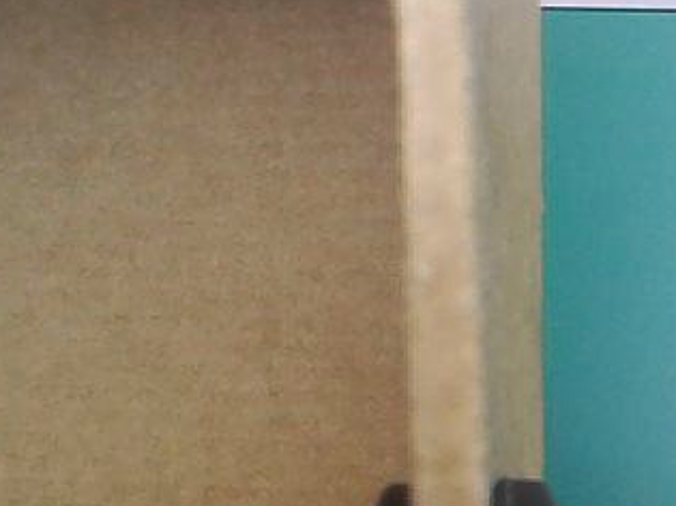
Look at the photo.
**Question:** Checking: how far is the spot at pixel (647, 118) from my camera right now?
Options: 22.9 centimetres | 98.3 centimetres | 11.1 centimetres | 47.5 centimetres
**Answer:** 47.5 centimetres

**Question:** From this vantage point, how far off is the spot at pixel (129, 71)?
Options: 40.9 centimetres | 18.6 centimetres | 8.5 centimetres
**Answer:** 18.6 centimetres

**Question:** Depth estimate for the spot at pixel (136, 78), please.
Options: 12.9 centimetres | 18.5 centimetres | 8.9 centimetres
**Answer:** 18.5 centimetres

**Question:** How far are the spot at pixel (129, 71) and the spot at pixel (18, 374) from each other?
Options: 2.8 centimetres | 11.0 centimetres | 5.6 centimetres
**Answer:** 5.6 centimetres

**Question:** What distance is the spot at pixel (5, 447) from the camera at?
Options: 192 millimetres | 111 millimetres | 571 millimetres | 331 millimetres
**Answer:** 192 millimetres

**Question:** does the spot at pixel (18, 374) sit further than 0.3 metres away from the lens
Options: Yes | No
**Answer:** No

